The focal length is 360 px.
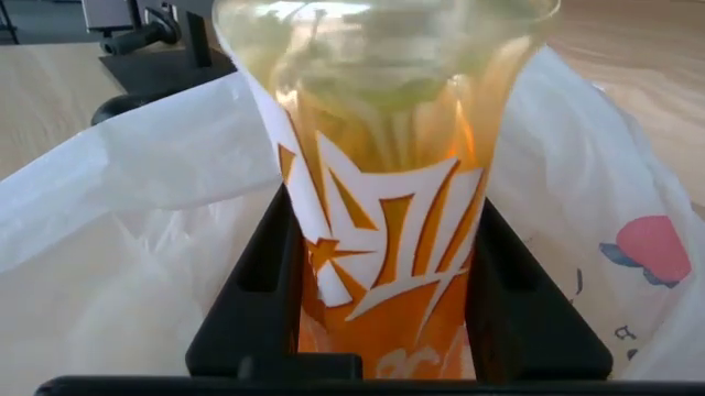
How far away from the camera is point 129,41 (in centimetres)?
58.4
